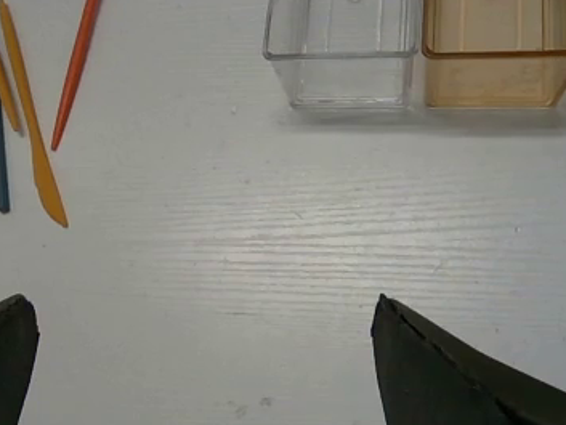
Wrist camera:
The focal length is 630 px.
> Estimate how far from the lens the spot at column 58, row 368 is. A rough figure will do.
It's about 37cm away.
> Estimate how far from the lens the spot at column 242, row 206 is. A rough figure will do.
It's about 38cm away.
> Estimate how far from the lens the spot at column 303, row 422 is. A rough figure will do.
It's about 34cm away.
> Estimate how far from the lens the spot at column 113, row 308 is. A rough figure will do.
It's about 38cm away.
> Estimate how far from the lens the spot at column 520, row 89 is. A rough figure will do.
It's about 35cm away.
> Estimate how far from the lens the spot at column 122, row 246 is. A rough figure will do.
It's about 39cm away.
